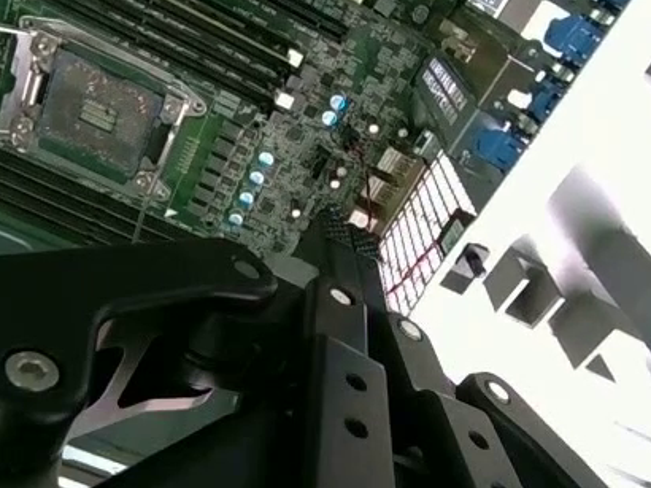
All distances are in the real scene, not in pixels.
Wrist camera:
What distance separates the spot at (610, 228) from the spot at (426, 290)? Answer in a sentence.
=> In the real scene, the spot at (610, 228) and the spot at (426, 290) are separated by 224 mm, point to point.
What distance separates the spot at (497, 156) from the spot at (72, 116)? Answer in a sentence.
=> In the real scene, the spot at (497, 156) and the spot at (72, 116) are separated by 231 mm, point to point.
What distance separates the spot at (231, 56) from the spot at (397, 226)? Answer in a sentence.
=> In the real scene, the spot at (231, 56) and the spot at (397, 226) are separated by 122 mm, point to point.
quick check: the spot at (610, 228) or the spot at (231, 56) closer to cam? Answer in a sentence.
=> Checking the spot at (610, 228) against the spot at (231, 56), the one with less depth is the spot at (231, 56).
